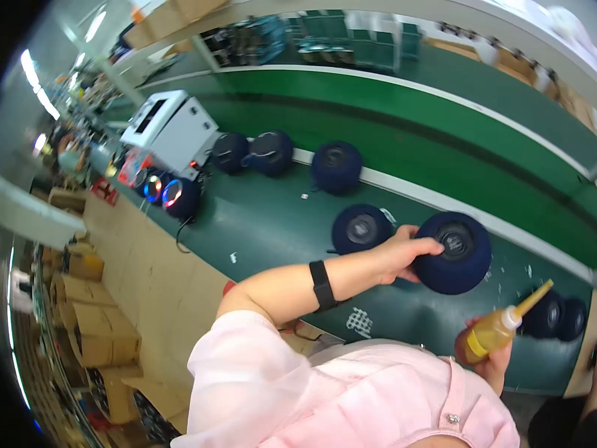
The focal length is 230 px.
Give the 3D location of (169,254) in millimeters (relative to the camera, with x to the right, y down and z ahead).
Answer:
(-1038, 233, 1610)

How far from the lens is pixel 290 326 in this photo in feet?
4.189

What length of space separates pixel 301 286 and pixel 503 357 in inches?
13.23

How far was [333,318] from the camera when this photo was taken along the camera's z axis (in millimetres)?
508

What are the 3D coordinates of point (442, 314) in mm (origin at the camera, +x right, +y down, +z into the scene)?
(342, 223, 445)

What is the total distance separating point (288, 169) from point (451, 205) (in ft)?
1.473

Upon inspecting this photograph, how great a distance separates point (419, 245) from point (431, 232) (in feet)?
0.143

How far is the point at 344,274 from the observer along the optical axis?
288 mm

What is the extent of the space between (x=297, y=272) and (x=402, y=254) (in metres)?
0.144

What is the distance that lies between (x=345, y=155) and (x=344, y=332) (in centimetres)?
43.3

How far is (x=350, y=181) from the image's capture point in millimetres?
566

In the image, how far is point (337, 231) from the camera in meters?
0.498

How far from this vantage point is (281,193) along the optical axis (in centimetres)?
65.0

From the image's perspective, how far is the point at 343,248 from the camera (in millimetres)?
489

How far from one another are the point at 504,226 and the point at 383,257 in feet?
1.330

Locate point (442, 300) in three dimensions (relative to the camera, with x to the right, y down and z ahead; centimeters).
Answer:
(33.7, 18.3, 44.4)

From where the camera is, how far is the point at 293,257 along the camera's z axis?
1.952 feet

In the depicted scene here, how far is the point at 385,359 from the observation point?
0.625 feet
